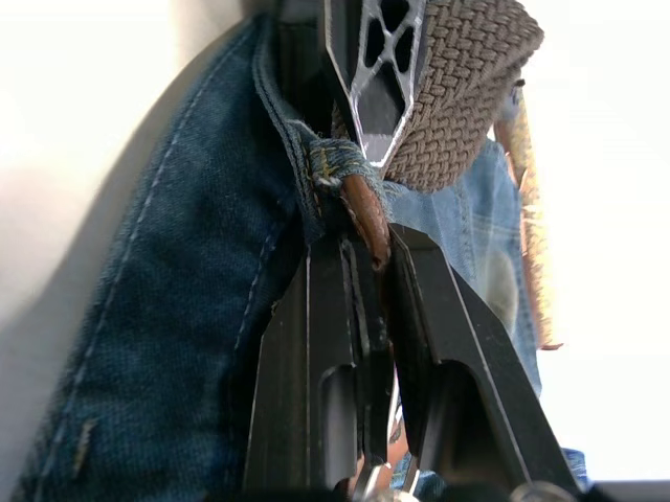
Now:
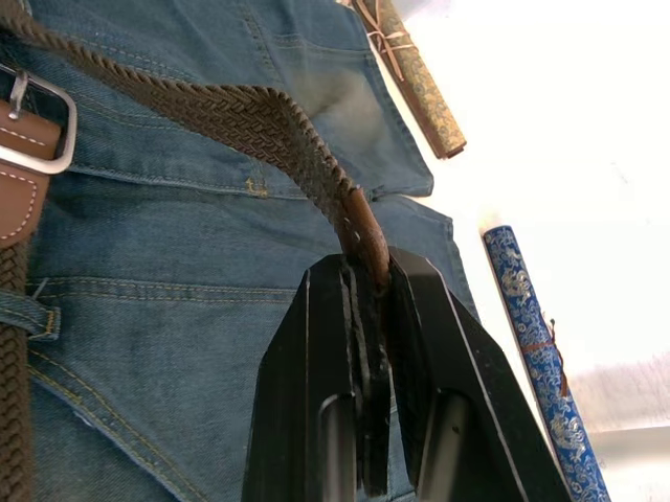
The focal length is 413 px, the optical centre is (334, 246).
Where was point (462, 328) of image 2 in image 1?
on the gripper
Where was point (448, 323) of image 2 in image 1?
on the gripper
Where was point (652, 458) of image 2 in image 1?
out of view
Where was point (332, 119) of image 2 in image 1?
hidden
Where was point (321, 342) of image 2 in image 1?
on the gripper
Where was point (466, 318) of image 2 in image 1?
on the gripper
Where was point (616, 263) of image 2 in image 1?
out of view
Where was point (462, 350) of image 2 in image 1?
on the gripper
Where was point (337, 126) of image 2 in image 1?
hidden
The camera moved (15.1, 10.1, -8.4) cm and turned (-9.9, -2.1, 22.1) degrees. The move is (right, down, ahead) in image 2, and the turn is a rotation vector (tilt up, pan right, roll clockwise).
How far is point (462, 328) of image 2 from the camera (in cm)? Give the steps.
Match in image 1: it moves with the camera, so can't triangulate
Depth ~ 6.5 cm
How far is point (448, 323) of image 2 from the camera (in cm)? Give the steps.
Match in image 1: it moves with the camera, so can't triangulate
Depth ~ 6.6 cm
